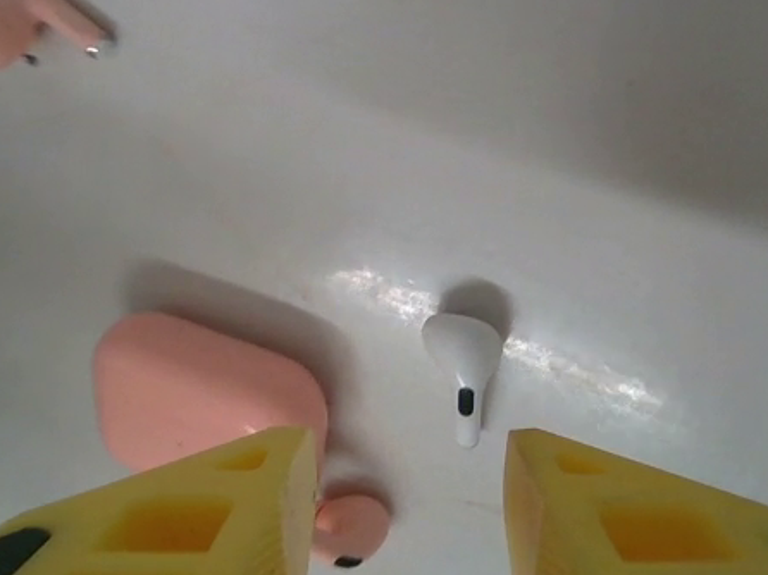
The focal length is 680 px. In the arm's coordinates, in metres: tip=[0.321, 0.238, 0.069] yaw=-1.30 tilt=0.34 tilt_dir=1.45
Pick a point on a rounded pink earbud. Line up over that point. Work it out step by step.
Rounded pink earbud: at (0, 19)
Going straight down, the gripper lands at: (482, 312)
Offset right in the image: about -0.102 m
Offset up in the image: about 0.055 m
Image right, in the arm's axes = (cos(yaw), sin(yaw)) = (cos(-1.30), sin(-1.30)) = (0.267, -0.964)
Image up, in the arm's axes = (-sin(yaw), cos(yaw)) = (0.964, 0.267)
Move = offset right * image right + offset up * image up = -0.102 * (0.267, -0.964) + 0.055 * (0.964, 0.267) = (0.026, 0.113) m
Goal = tip + move = (0.321, 0.238) + (0.026, 0.113) = (0.347, 0.351) m
Length of the move = sqrt(0.026^2 + 0.113^2) = 0.116 m
Lined up already (within 0.02 m)? 0.116 >= 0.02, so no
